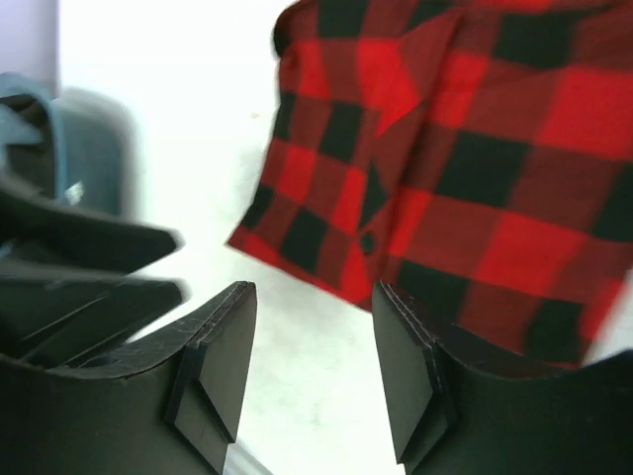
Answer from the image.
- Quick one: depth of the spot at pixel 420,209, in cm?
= 22.8
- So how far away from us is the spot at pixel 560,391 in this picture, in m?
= 0.041
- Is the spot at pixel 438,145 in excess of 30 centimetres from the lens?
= no
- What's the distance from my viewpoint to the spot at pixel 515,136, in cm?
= 21.1
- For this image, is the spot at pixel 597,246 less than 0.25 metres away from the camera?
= yes
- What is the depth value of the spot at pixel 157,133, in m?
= 0.448
